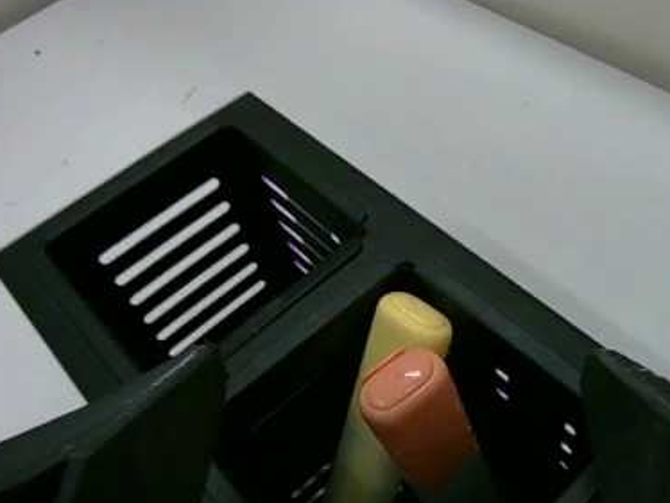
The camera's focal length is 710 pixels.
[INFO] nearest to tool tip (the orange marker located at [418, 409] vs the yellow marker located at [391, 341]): the orange marker
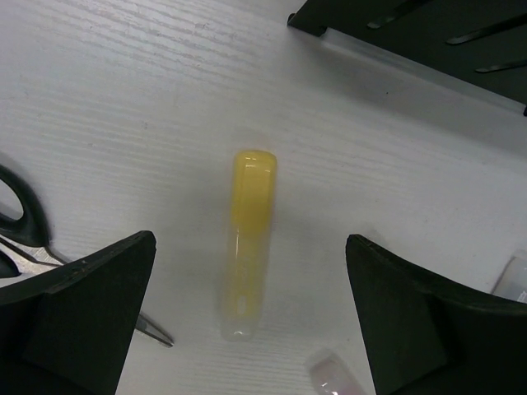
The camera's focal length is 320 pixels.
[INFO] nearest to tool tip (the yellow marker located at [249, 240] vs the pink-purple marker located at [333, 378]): the yellow marker
